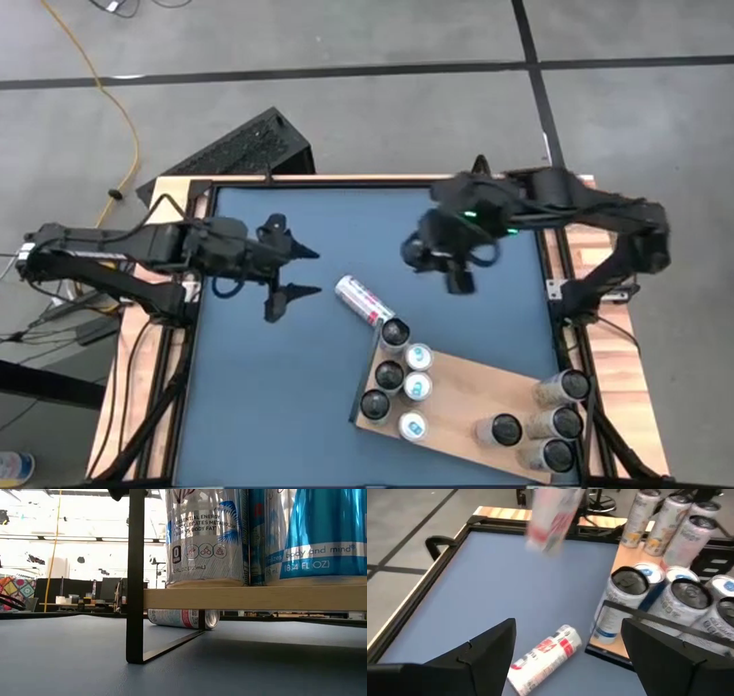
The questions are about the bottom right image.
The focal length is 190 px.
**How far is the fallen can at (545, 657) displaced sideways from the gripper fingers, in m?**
0.022 m to the left.

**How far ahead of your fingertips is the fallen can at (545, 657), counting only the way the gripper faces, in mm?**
182 mm.

